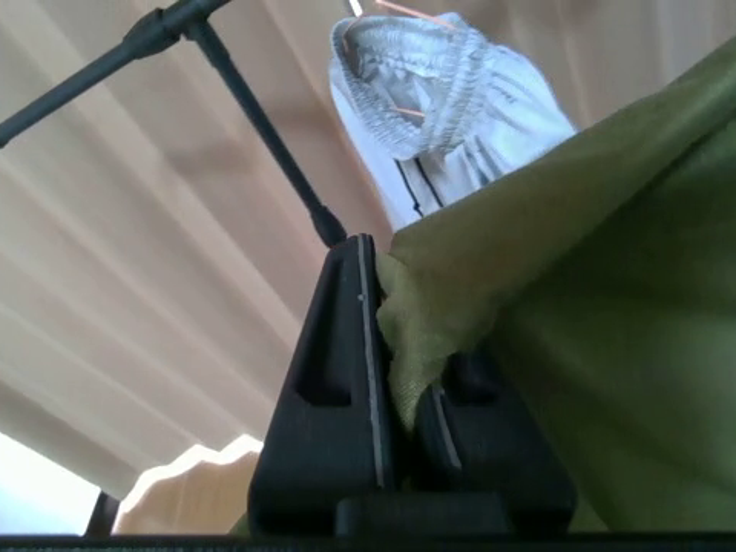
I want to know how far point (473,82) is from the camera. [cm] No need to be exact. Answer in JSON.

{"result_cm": 42}

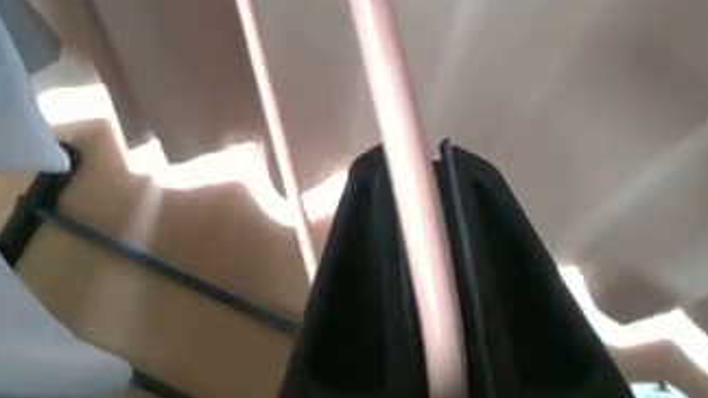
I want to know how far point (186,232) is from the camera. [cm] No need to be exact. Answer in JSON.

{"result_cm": 104}

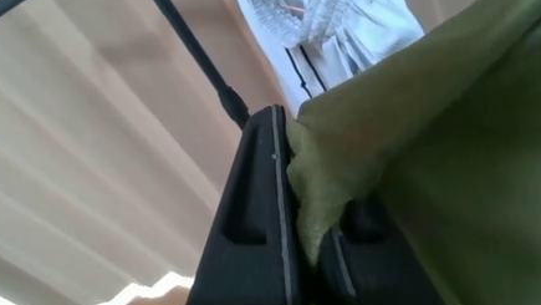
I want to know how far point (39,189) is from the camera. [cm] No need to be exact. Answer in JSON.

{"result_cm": 109}

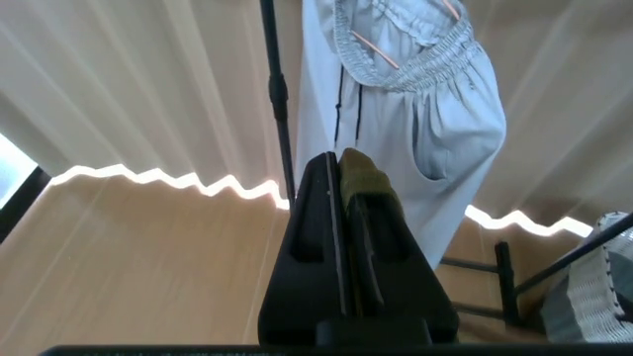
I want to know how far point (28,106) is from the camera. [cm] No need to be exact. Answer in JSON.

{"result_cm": 113}

